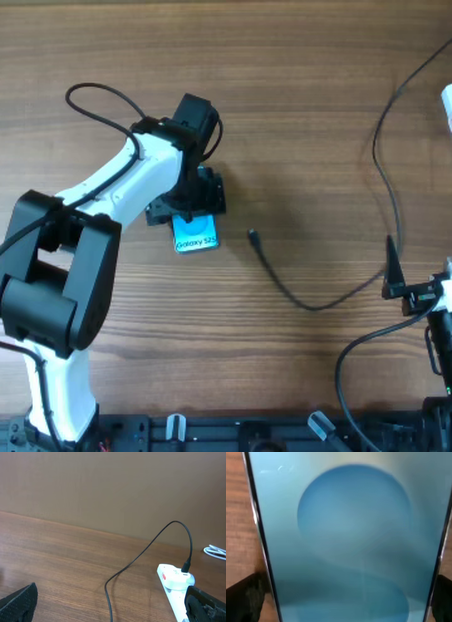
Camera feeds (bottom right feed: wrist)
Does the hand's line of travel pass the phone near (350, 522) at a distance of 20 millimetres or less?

nope

